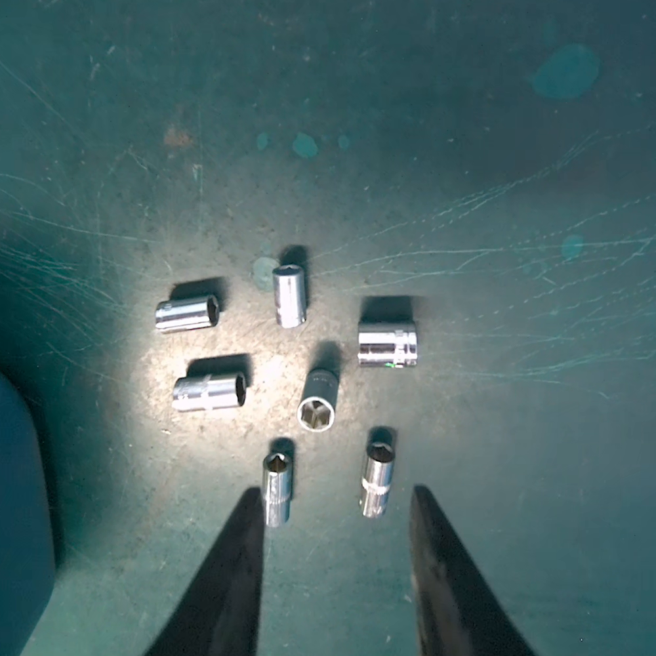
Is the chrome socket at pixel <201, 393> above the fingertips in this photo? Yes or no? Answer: yes
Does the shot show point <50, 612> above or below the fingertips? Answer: below
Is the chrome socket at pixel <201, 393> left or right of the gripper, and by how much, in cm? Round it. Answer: left by 5 centimeters
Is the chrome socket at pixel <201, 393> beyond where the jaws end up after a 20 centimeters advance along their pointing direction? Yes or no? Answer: no
